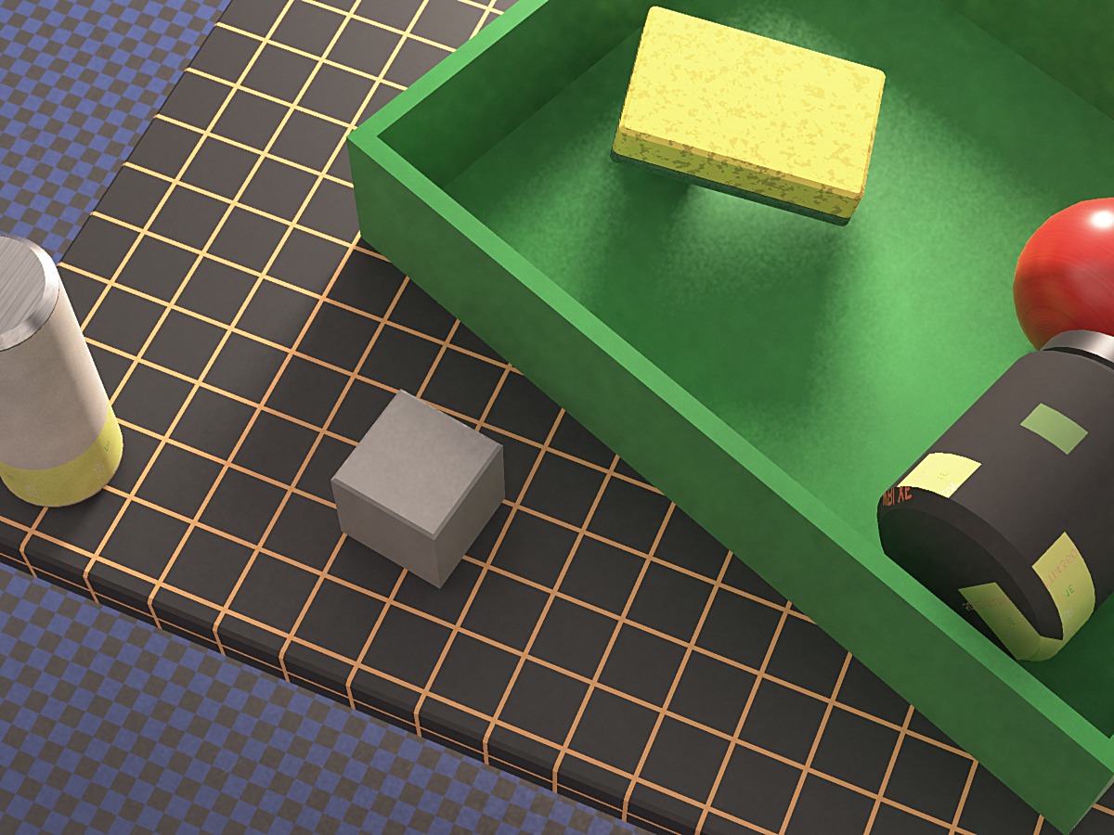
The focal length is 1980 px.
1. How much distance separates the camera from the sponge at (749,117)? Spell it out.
Thirty-four inches
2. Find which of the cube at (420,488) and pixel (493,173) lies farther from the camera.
Pixel (493,173)
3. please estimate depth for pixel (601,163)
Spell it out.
Thirty-six inches
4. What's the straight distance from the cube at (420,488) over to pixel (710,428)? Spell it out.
Five inches
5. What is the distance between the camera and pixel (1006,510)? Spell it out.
Twenty-nine inches
